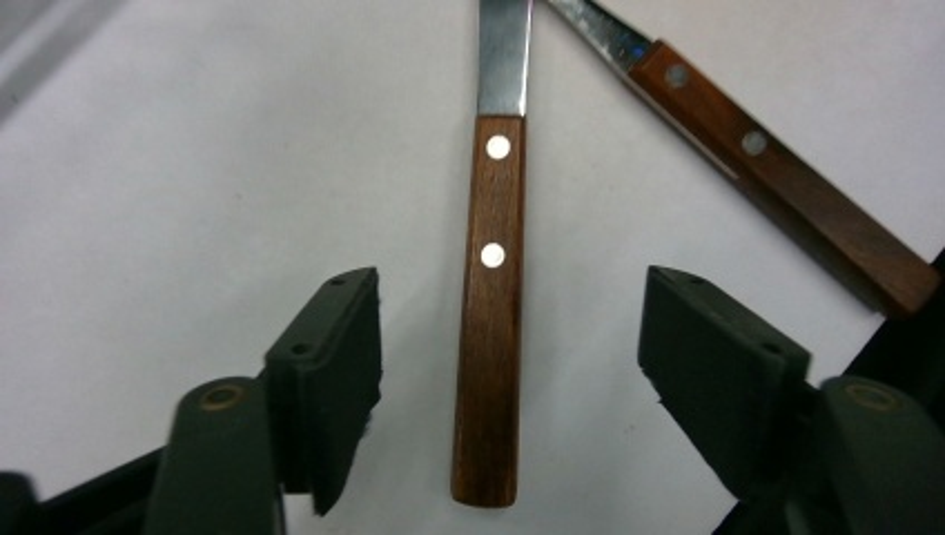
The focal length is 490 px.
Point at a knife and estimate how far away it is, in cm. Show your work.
Location: (491, 324)
Edges: (465, 251), (523, 255)
Size in the image = sqrt((523 - 465)**2 + (255 - 251)**2) = 58 px
Real size ~ 1.5 cm
Depth = focal length * real size / size in the image = 490 * 1.5 / 58 = 12.7 cm
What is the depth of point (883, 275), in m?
0.124
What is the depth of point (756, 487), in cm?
6.9
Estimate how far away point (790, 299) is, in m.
0.133
